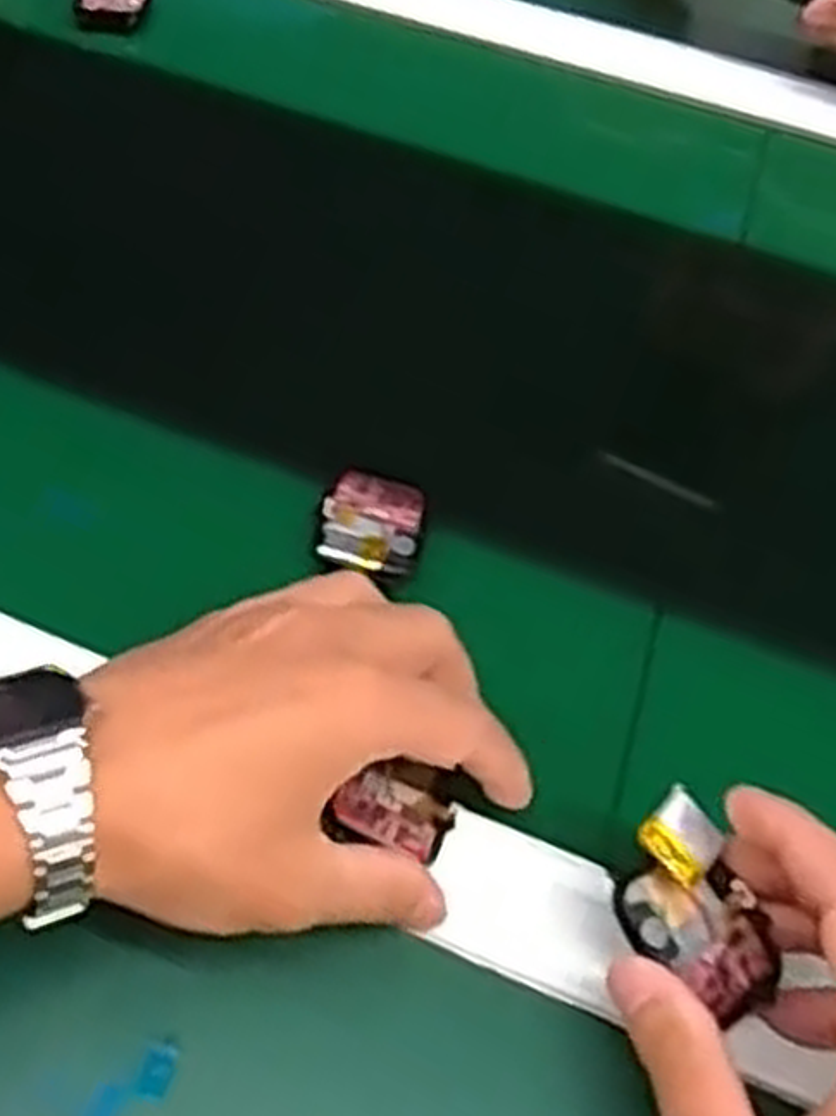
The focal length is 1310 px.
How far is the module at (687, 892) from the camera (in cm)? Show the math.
Edges: (647, 815), (751, 1014)
Physical size ≈ 6.0 cm
Size in the image = √((751 - 647)² + (1014 - 815)²) = 225 px
Distance from the camera = focal length · physical size / size in the image = 1310 · 6.0 / 225 = 34.9 cm
